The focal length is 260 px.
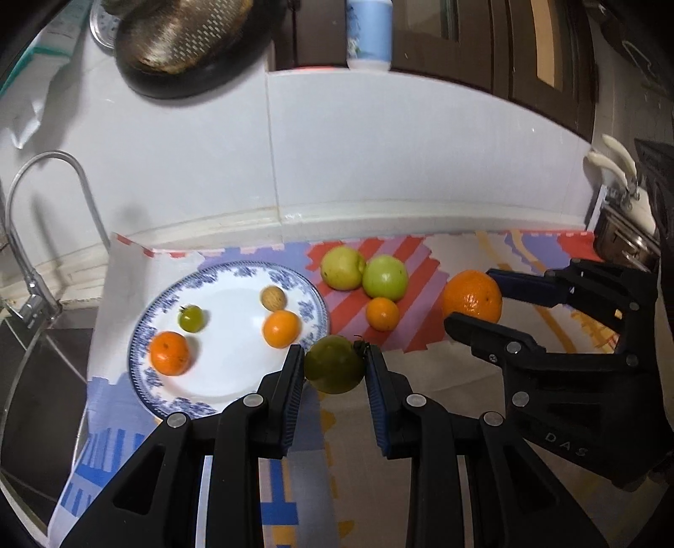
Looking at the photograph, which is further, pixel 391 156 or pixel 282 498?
pixel 391 156

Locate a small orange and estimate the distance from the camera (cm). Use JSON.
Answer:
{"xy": [382, 313], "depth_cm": 23.7}

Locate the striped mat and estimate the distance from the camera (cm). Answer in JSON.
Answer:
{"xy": [421, 253], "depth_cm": 35.0}

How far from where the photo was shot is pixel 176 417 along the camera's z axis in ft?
0.203

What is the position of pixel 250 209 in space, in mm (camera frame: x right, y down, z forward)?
(-116, -107, 337)

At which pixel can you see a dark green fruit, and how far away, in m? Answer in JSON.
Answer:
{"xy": [335, 363], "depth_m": 0.107}

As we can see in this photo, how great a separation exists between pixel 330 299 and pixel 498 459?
24.7 centimetres

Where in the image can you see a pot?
(628,236)

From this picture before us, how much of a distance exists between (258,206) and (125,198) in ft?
0.718

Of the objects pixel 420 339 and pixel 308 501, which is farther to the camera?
pixel 420 339

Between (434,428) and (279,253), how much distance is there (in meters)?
0.312

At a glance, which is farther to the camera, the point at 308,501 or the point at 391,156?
the point at 391,156

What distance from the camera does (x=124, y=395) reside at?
0.178 metres

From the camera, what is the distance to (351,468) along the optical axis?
0.490 feet

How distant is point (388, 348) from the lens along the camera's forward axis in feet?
0.762

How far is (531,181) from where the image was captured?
34.4cm

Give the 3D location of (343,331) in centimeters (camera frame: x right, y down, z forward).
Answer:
(0.9, 4.3, 25.1)

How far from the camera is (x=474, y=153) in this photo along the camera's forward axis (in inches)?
12.24

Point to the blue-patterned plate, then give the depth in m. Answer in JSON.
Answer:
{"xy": [148, 329], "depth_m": 0.234}

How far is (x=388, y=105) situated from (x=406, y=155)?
0.076m

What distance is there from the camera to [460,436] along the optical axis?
6.1 cm

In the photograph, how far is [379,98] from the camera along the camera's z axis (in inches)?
10.12
